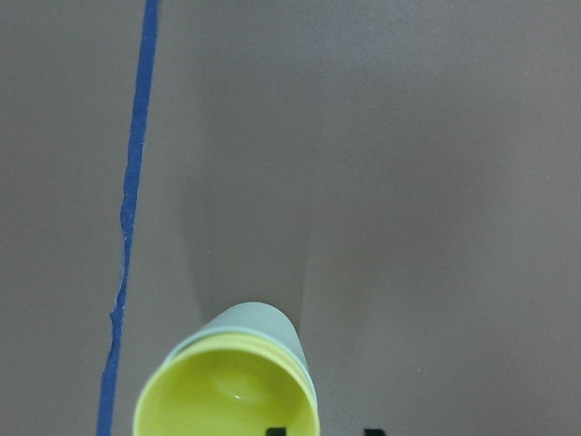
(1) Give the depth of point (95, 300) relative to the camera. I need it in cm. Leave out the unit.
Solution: 28.5
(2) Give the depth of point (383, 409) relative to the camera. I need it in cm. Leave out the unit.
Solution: 28.6
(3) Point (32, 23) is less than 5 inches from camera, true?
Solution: No
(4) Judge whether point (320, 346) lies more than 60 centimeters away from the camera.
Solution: No
